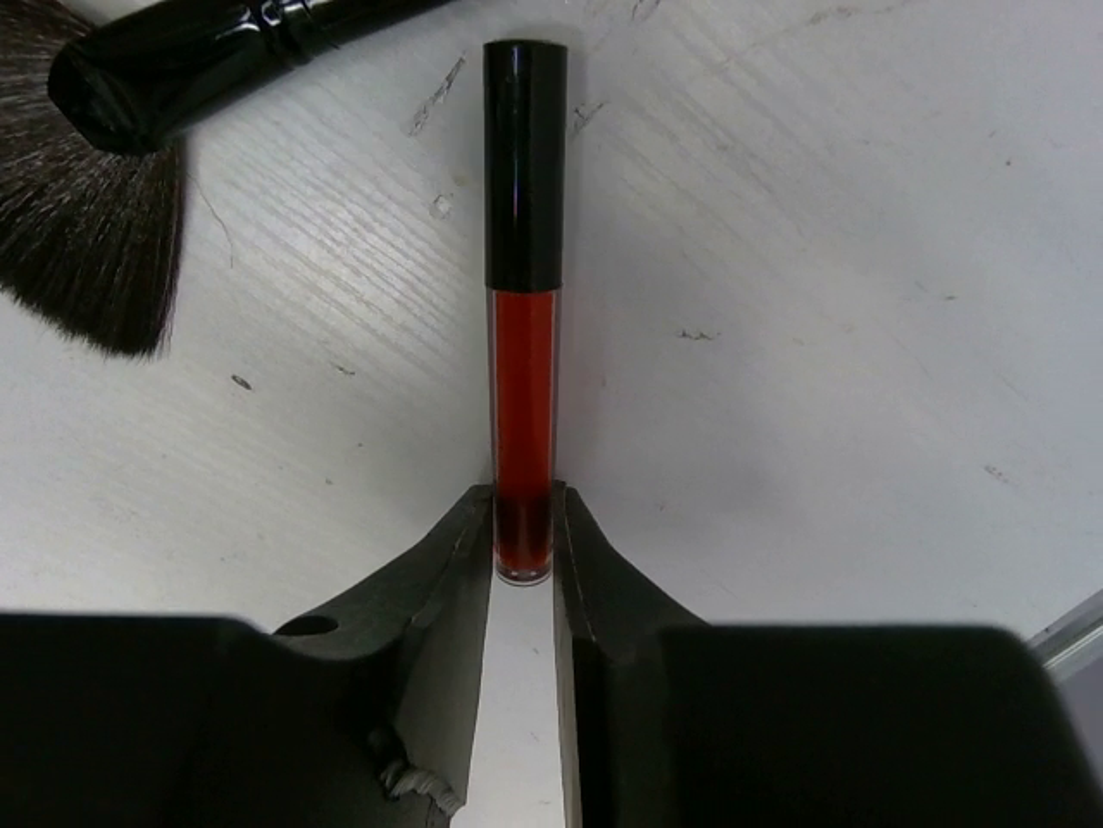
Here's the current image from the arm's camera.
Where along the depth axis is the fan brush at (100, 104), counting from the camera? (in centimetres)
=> 10.4 centimetres
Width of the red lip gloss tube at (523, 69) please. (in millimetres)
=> 12 millimetres
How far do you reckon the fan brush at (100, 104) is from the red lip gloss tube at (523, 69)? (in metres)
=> 0.066 metres
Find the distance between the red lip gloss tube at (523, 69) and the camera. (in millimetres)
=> 102 millimetres
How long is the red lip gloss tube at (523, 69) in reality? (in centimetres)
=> 10.8 centimetres
